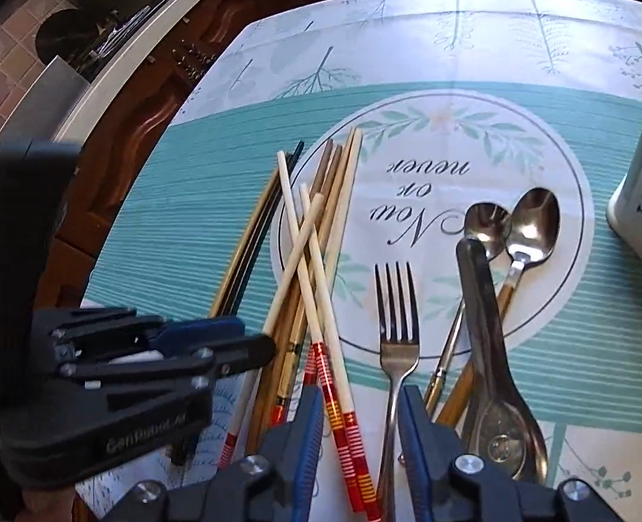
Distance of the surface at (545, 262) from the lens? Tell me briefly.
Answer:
15.4 centimeters.
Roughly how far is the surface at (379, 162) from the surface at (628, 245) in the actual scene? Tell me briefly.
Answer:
It's about 15.8 centimeters.
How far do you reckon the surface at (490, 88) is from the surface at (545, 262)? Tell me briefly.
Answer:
Looks like 14.2 centimeters.
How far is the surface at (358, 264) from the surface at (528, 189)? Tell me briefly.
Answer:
About 10.5 centimeters apart.
